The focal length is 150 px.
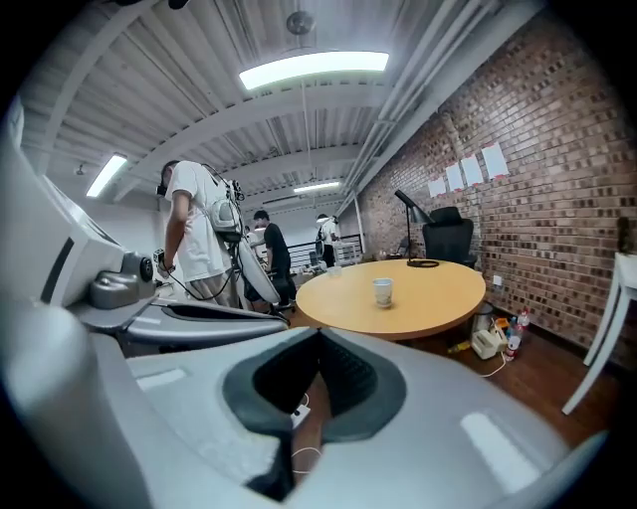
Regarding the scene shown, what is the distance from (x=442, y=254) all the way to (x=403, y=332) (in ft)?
4.400

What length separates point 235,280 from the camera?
0.803 meters

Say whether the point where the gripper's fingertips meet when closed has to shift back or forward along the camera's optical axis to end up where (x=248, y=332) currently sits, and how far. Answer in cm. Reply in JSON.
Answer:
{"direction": "back", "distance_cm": 2.4}

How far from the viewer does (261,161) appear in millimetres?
2912

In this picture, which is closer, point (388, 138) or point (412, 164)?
point (412, 164)

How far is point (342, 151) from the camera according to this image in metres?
2.943

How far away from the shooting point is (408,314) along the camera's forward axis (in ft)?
1.376

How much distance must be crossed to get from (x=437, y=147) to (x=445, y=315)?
2176mm

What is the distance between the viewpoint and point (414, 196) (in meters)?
2.187

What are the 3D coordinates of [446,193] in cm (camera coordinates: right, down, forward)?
(160.9, -76.9, 150.7)

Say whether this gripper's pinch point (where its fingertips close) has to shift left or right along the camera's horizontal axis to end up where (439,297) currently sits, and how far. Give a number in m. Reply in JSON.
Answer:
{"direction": "right", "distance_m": 0.451}

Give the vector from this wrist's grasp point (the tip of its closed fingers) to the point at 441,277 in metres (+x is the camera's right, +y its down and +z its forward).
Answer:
(0.612, 0.068, 0.520)

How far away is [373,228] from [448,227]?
3.143 m

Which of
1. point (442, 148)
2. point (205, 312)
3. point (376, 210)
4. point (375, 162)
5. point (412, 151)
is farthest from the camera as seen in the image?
point (376, 210)

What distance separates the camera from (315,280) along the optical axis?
1034 millimetres

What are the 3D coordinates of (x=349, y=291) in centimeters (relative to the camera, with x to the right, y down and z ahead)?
(14.8, 19.0, 72.5)

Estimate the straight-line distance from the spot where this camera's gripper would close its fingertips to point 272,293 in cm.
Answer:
77.3

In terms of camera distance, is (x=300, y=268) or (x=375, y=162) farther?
(x=300, y=268)

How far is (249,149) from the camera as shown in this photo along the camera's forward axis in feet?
8.096

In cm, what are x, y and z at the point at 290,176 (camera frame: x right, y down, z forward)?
(-82.9, -214.4, 386.1)

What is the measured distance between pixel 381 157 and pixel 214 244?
3574 mm

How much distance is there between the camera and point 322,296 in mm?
720

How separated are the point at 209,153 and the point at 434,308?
3707 millimetres

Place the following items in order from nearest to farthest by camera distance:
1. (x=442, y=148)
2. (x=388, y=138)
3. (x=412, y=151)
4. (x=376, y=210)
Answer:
(x=442, y=148) → (x=412, y=151) → (x=388, y=138) → (x=376, y=210)

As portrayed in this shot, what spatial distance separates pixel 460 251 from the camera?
3.550 feet

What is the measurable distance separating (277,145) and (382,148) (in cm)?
220.3
